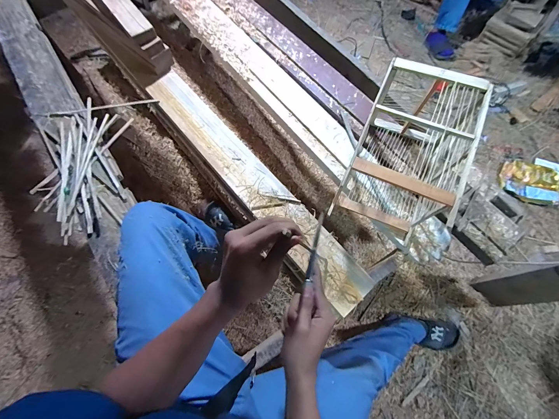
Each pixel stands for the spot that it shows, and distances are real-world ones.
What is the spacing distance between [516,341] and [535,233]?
1.836ft

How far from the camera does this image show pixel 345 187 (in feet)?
2.484

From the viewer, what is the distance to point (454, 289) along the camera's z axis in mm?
1142

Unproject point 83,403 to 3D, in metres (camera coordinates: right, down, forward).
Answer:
(-0.243, 0.240, 0.324)

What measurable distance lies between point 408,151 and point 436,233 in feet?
0.805

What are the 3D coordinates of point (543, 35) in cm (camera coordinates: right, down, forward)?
(179.4, -118.3, 177.7)

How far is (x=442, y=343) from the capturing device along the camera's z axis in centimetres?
105.4

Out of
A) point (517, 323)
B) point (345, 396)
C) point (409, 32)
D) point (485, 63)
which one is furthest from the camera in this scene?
point (409, 32)

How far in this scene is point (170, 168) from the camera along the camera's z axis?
44.86 inches

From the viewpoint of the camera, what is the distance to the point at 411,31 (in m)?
1.874

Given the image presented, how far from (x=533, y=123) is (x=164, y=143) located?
2024 millimetres

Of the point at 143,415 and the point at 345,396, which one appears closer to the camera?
the point at 143,415

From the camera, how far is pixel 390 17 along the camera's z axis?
6.360ft

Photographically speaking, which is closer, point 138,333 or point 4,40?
point 138,333

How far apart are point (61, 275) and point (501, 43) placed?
2807mm

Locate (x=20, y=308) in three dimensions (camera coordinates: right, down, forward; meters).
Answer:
(-1.053, 0.405, 1.063)

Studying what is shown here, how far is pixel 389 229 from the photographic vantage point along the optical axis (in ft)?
2.344

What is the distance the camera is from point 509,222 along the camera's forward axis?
27.01 inches

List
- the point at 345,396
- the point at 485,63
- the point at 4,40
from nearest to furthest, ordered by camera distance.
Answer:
1. the point at 345,396
2. the point at 4,40
3. the point at 485,63

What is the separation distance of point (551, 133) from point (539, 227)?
608 mm

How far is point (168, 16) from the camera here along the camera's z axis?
1.962 meters

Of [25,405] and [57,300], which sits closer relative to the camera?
[25,405]

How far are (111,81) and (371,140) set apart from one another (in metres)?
1.459
